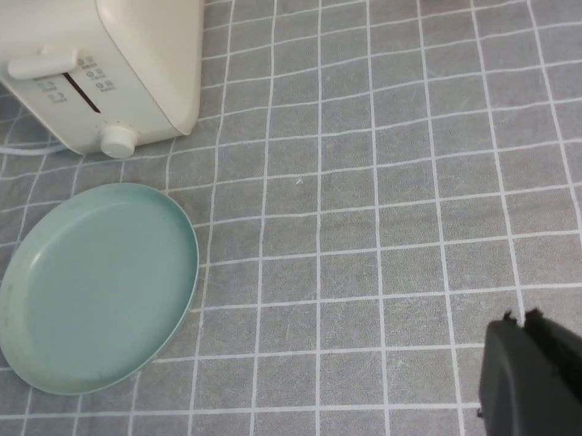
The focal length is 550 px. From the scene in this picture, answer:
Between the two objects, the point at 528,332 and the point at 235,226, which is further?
the point at 235,226

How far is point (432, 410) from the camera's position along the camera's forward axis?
368 millimetres

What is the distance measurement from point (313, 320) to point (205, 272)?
106 millimetres

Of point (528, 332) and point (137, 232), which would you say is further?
point (137, 232)

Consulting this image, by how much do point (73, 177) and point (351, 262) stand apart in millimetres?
304

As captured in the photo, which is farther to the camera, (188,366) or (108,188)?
(108,188)

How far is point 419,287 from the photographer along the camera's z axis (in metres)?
0.41

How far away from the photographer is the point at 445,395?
0.37 meters

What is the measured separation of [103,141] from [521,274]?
36.4 cm

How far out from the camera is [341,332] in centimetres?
41.1

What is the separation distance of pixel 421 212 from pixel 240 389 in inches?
7.76

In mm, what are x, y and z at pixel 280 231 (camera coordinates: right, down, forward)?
(-9, 11, 466)

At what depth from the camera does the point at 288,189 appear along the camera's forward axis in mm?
483

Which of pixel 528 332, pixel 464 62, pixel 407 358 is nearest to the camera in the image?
pixel 528 332

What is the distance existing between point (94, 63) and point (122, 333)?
217 millimetres

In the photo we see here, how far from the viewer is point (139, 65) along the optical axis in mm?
437

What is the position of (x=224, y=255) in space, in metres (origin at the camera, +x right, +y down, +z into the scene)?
(-0.057, 0.032, 0.471)

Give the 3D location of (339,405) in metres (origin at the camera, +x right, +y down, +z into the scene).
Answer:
(0.035, 0.133, 0.387)

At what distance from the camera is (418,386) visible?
1.239 feet

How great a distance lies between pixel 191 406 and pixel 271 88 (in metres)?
0.30

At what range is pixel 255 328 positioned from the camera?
43.3 centimetres

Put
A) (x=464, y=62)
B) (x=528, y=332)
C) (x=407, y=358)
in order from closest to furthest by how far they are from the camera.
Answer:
(x=528, y=332), (x=407, y=358), (x=464, y=62)

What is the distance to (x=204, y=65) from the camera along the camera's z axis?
1.922ft
